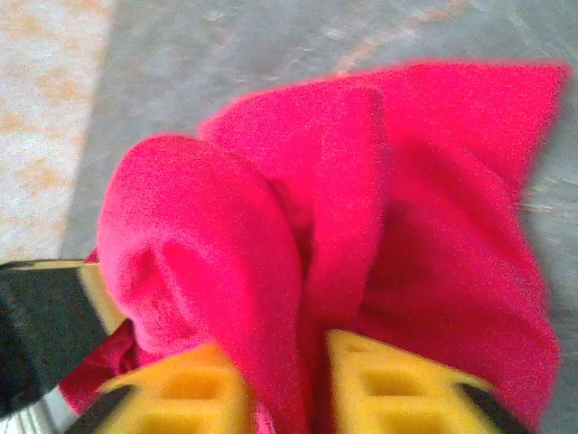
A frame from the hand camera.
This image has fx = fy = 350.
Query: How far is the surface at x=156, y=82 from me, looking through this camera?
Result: 0.373 m
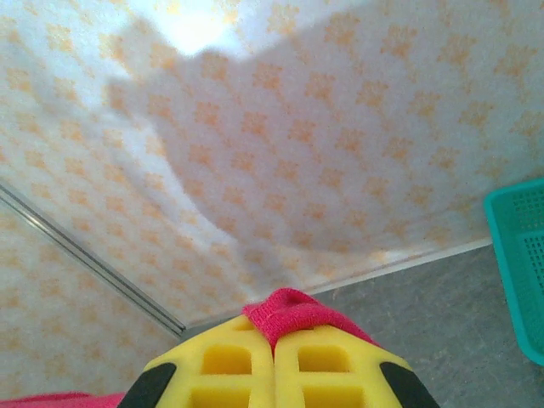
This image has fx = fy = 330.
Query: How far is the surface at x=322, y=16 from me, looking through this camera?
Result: 0.516 m
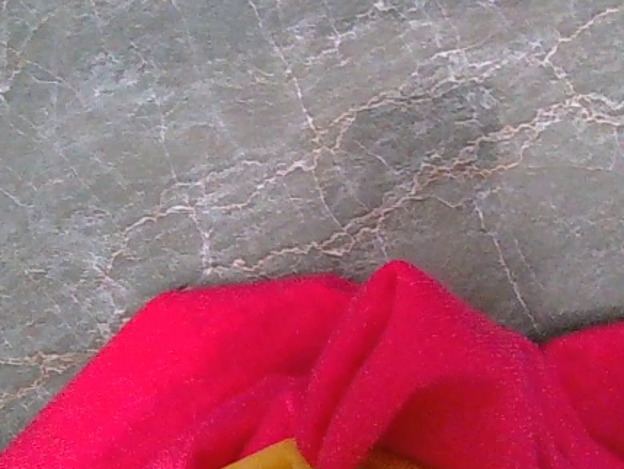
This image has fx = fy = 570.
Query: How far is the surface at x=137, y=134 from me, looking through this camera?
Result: 0.128 m
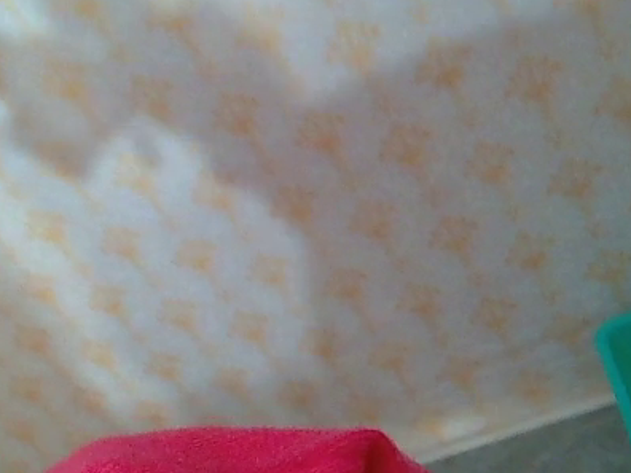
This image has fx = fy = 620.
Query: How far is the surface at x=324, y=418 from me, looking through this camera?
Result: 0.864 m
